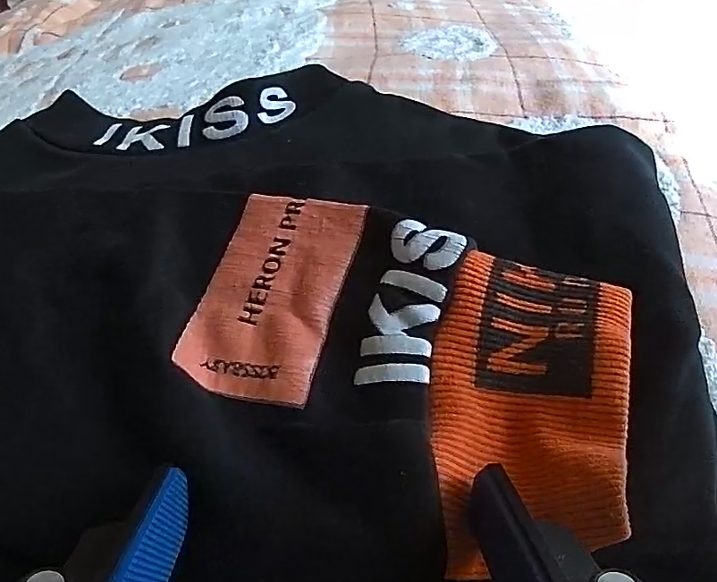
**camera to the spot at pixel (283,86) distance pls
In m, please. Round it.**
Estimated at 0.23 metres.

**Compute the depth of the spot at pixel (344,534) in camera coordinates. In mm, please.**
About 103 millimetres.

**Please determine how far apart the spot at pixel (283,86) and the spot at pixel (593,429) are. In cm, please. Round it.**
~19 centimetres

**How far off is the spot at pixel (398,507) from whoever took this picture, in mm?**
Approximately 104 millimetres.

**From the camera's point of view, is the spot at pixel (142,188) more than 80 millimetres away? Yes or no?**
yes

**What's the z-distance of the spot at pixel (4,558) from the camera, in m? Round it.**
That's 0.10 metres.

